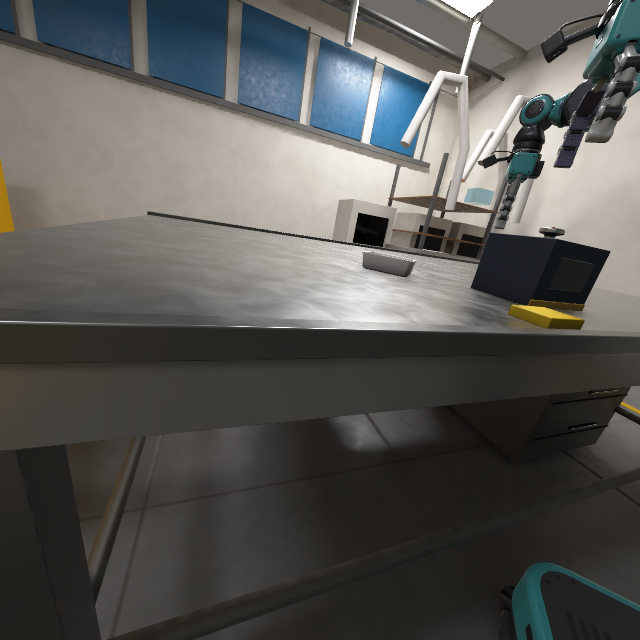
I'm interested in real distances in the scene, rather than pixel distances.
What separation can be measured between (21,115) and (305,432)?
5.36m

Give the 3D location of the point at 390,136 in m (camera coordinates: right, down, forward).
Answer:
(1.293, -3.366, 4.999)

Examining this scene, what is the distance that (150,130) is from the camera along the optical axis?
3940 millimetres

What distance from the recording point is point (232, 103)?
407.7 cm

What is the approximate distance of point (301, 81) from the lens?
425.9 cm

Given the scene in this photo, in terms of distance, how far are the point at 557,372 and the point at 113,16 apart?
18.638 feet

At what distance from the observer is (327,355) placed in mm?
206

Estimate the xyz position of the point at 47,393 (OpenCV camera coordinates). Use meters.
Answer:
(-0.166, 0.045, 0.166)

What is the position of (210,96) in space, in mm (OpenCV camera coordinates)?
(-1594, -3253, 3965)

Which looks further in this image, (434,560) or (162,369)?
(434,560)

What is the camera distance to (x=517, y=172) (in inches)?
27.07

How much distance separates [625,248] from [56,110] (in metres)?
7.26

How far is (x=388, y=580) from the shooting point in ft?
2.63

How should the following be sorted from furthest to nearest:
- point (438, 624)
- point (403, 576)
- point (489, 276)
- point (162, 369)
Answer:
point (403, 576) > point (438, 624) > point (489, 276) > point (162, 369)

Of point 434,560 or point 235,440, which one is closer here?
point 434,560

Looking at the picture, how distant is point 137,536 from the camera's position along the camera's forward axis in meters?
0.80

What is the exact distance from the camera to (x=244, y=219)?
476.9cm

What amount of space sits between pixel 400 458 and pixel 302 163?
489.4cm

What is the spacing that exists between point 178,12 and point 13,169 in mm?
3010

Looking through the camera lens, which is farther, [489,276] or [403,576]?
[403,576]

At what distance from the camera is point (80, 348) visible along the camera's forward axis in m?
0.15

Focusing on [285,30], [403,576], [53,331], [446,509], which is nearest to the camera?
[53,331]

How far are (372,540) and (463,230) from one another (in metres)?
4.85
